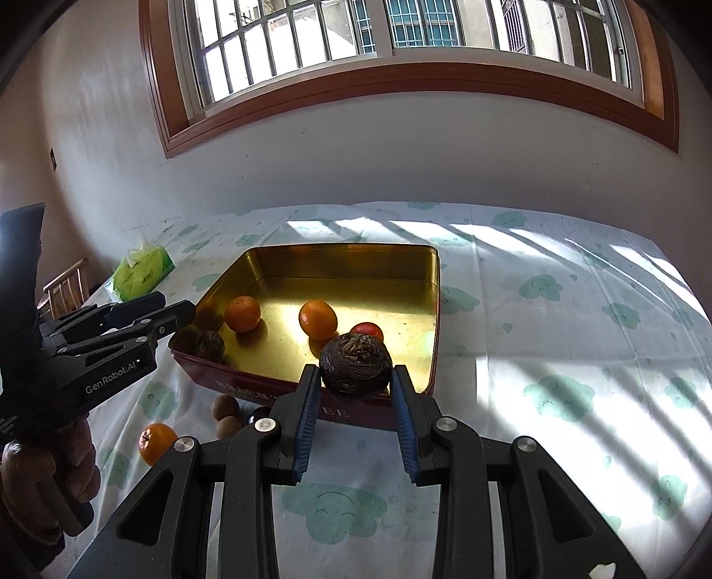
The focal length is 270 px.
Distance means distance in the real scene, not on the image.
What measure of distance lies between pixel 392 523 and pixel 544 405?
0.143 metres

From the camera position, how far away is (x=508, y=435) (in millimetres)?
157

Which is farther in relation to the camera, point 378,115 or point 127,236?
point 127,236

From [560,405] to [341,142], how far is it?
0.633 metres

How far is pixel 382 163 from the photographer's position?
564mm

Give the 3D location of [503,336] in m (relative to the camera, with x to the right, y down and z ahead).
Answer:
(0.140, 0.032, 0.228)

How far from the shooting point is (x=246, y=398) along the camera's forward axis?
0.214 metres

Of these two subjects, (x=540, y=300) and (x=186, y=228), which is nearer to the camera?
(x=540, y=300)

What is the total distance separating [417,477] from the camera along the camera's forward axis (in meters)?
0.064

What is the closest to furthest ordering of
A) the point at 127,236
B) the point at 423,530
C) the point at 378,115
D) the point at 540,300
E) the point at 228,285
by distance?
the point at 423,530
the point at 540,300
the point at 228,285
the point at 378,115
the point at 127,236

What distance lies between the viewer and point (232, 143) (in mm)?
628

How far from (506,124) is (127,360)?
0.656 m

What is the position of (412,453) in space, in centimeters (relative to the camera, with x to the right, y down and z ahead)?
(1.7, 4.5, 7.2)

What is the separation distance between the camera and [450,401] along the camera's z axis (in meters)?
0.191

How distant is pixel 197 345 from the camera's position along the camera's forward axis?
0.247 meters

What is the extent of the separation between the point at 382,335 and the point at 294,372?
0.278 ft

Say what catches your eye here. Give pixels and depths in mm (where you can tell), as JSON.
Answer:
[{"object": "wooden chair", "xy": [67, 285]}, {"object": "gold-lined tin", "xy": [343, 247], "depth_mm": 300}]

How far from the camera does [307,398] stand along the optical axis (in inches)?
3.70
